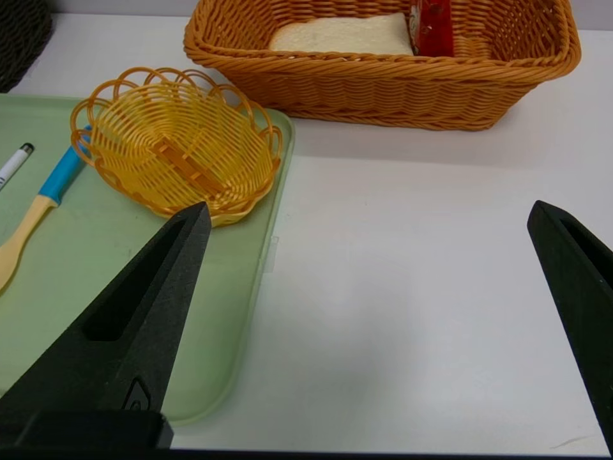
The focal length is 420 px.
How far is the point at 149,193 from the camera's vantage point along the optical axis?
321 millimetres

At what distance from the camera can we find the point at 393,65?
28.3 cm

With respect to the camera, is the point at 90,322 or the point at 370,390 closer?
the point at 90,322

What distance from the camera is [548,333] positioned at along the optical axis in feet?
0.842

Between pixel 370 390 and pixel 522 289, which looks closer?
pixel 370 390

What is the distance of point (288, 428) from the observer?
24.1 cm

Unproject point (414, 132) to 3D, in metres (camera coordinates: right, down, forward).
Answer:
(0.097, -0.087, 0.369)

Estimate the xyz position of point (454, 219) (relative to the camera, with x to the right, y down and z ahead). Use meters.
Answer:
(0.114, -0.008, 0.313)

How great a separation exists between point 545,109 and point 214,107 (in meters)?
0.298

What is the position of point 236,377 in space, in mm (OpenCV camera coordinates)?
(-43, 92, 261)

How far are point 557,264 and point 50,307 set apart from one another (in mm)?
317

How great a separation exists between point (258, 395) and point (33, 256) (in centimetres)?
20.8

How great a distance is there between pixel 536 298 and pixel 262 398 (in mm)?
192

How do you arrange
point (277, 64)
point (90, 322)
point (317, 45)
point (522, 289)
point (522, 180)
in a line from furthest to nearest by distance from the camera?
point (317, 45)
point (522, 180)
point (277, 64)
point (522, 289)
point (90, 322)

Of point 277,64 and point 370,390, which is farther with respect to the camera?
point 277,64

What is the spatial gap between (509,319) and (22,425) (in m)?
0.269

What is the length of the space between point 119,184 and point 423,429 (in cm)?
25.3

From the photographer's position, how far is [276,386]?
25.5 centimetres

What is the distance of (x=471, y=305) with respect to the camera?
273mm

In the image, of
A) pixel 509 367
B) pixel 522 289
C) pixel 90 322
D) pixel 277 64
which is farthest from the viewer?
pixel 277 64

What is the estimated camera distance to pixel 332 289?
0.289 meters

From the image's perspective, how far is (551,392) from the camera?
0.237 metres

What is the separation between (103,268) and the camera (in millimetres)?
315
